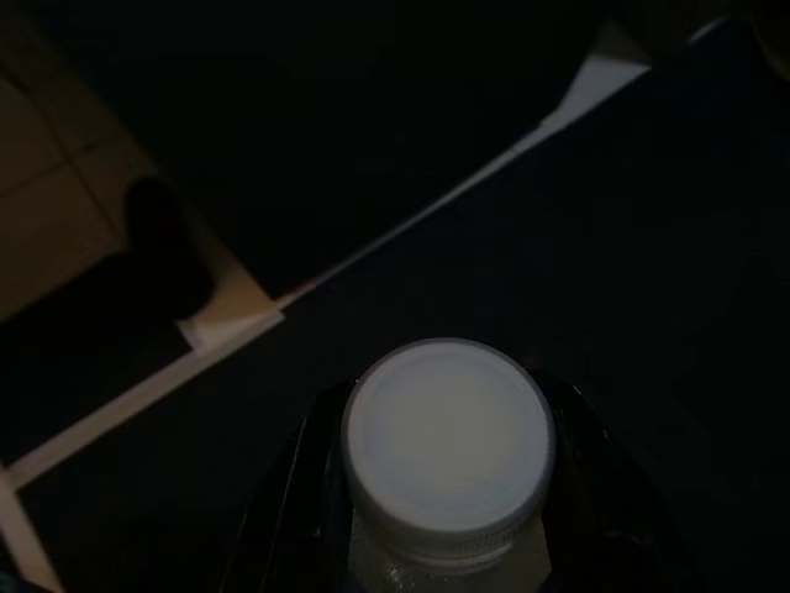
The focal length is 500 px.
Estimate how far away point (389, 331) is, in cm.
70.0
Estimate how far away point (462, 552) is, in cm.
7.2
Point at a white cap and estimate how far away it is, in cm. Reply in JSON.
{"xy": [448, 429], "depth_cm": 7.9}
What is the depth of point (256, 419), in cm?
66.6
